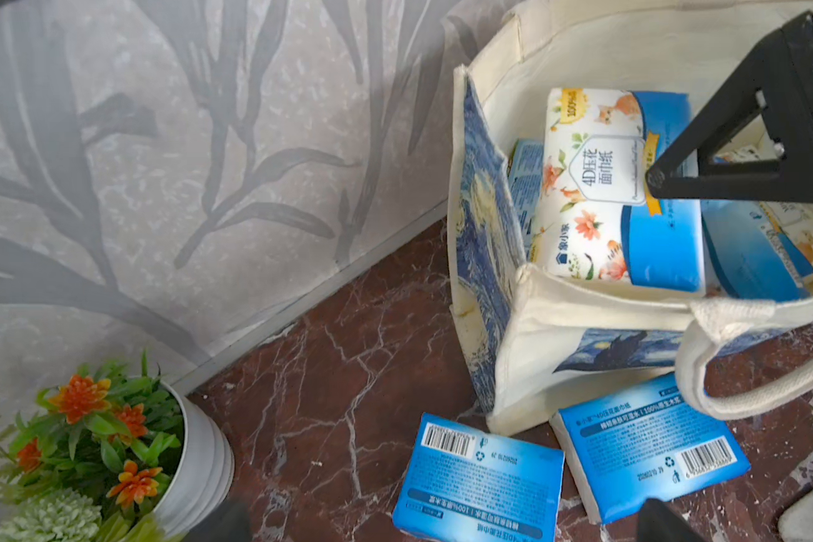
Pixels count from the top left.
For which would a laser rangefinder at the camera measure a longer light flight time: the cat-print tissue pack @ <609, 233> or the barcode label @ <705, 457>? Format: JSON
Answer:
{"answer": "the barcode label"}
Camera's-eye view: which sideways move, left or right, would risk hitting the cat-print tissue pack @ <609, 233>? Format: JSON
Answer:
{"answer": "right"}
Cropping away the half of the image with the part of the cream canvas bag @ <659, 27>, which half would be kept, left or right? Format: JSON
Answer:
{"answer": "left"}
